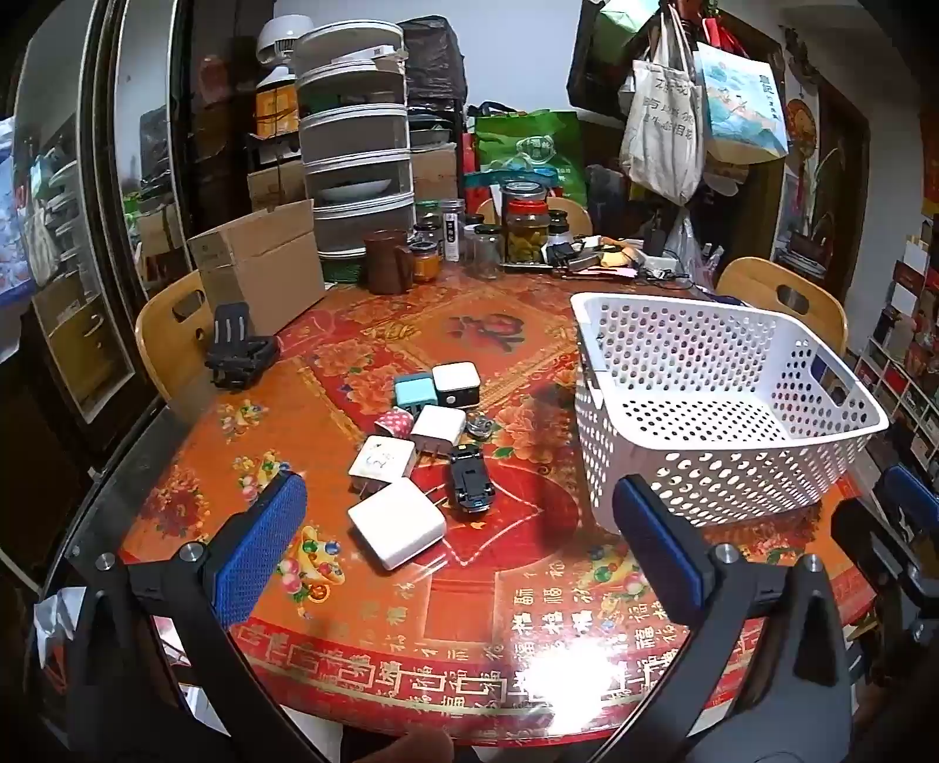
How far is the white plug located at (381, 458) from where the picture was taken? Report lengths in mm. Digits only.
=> 301
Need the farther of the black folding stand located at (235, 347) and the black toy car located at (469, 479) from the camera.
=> black folding stand
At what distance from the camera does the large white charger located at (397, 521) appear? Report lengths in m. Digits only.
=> 0.24
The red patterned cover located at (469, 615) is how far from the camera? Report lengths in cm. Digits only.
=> 21
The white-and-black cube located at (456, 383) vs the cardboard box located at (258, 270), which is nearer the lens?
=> white-and-black cube
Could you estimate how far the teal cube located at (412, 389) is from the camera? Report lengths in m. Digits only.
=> 0.38
